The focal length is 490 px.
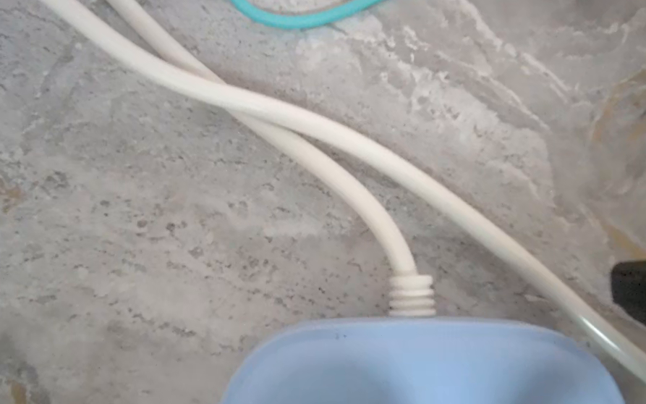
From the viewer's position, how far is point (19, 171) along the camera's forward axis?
14.5 cm

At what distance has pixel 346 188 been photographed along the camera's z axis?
5.36 inches

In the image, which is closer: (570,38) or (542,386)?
(542,386)

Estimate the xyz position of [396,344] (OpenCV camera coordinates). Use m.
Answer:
(0.017, 0.031, 0.110)

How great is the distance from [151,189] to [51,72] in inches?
1.79

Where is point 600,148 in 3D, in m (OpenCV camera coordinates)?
(0.085, -0.015, 0.149)

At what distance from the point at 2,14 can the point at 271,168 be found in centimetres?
9.3

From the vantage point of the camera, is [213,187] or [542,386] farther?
[213,187]

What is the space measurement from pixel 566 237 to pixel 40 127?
159mm

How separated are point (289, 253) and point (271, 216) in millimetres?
11

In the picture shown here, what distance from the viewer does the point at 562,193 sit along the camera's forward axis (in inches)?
5.77

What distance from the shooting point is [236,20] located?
0.503 feet

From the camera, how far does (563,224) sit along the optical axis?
0.476 feet

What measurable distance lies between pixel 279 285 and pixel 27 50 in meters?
0.10

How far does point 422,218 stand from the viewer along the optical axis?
0.14 m

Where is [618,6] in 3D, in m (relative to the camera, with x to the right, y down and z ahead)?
(0.094, -0.058, 0.156)

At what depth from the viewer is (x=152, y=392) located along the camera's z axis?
0.14 meters

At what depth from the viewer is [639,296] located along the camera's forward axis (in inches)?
4.54

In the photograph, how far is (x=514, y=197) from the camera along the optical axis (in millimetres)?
146

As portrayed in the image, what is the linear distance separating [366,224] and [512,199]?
0.04m

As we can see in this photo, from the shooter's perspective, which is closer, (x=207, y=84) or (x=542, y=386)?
(x=542, y=386)
